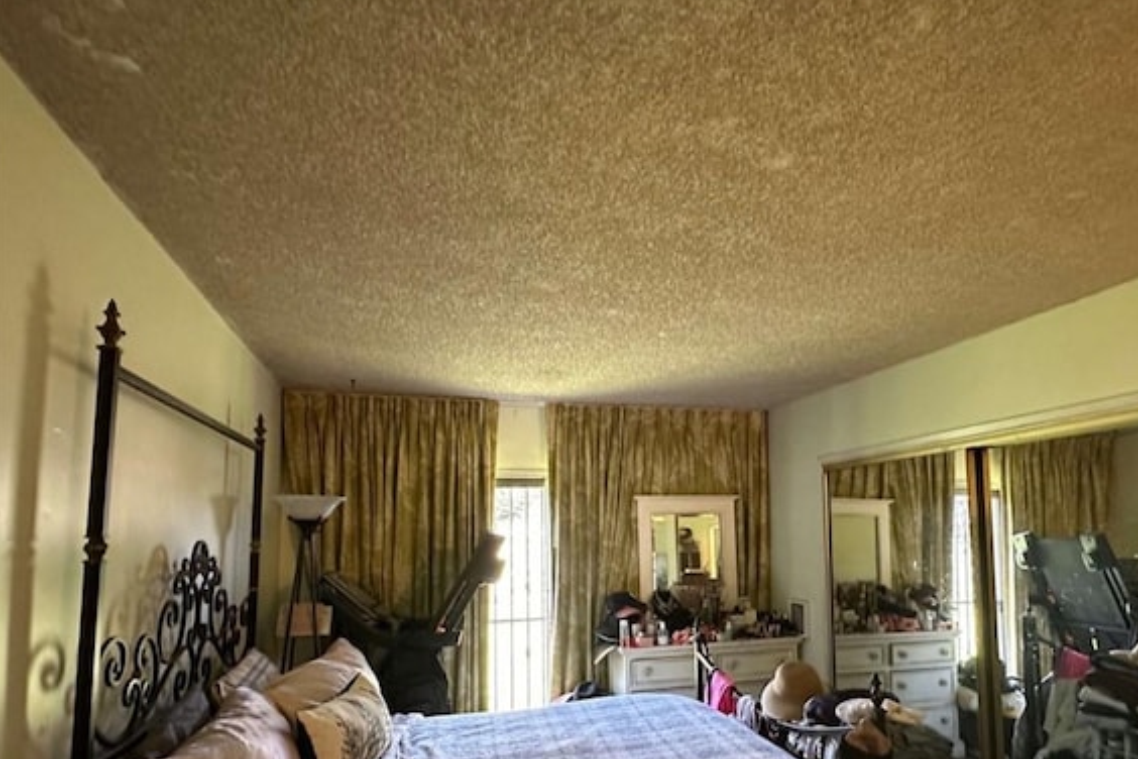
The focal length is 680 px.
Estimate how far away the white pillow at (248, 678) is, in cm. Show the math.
Endpoints: (217, 705), (269, 658)
Real span ~ 24.4 cm
Apparent span = sqrt((269 - 217)**2 + (705 - 658)**2) = 70 px
Depth = focal length * real span / apparent span = 680 * 24.4 / 70 = 237.0 cm
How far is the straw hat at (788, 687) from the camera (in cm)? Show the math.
Endpoints: (808, 663), (771, 719)
Real span ~ 27.5 cm
Apparent span = sqrt((808 - 771)**2 + (719 - 663)**2) = 67 px
Depth = focal length * real span / apparent span = 680 * 27.5 / 67 = 279.1 cm
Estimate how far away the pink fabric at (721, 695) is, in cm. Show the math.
Endpoints: (722, 670), (722, 713)
Real span ~ 19.8 cm
Apparent span = 713 - 670 = 43 px
Depth = focal length * real span / apparent span = 680 * 19.8 / 43 = 313.1 cm
